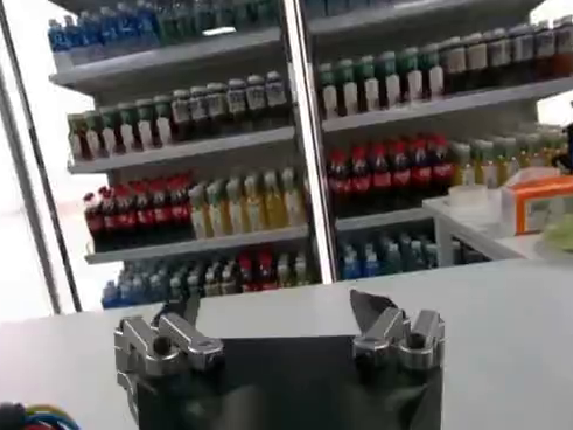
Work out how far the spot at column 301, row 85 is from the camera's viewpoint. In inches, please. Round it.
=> Around 48in.
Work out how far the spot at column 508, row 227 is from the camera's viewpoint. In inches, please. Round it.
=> Around 32in.
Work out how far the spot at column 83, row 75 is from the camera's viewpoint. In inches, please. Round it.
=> Around 56in.
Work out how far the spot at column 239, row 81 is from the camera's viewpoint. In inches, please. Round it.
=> Around 56in.
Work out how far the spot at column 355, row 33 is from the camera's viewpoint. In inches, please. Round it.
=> Around 57in.
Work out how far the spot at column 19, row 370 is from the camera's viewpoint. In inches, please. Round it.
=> Around 21in.
